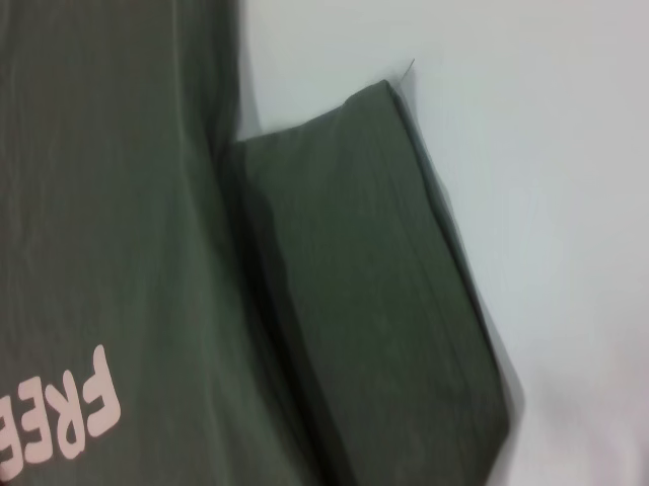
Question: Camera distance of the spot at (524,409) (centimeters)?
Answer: 21.2 cm

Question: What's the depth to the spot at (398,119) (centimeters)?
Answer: 24.2 cm

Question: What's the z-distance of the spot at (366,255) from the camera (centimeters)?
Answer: 25.1 cm

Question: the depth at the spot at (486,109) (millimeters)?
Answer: 224 mm

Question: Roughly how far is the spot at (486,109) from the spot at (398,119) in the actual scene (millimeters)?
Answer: 35 mm

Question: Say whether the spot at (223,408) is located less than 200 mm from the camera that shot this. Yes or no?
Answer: No

